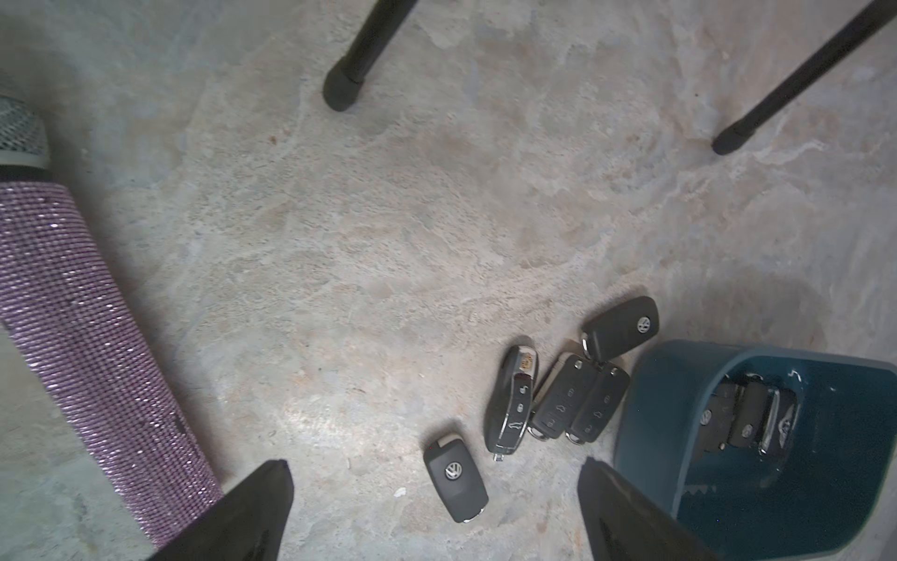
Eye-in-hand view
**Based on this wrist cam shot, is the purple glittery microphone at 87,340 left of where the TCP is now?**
yes

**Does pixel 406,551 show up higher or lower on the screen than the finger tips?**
lower

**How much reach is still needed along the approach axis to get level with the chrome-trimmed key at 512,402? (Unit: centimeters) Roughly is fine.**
10

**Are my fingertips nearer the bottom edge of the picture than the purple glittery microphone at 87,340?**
yes

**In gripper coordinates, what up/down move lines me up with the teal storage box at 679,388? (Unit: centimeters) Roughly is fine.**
down by 7

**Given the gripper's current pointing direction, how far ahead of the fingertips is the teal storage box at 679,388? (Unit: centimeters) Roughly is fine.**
11

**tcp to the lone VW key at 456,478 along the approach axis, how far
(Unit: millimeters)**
82

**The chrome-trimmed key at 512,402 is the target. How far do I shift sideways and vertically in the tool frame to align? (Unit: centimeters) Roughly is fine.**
right by 5 / down by 8

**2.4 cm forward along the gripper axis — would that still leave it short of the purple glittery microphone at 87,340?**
yes

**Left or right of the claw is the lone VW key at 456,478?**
right

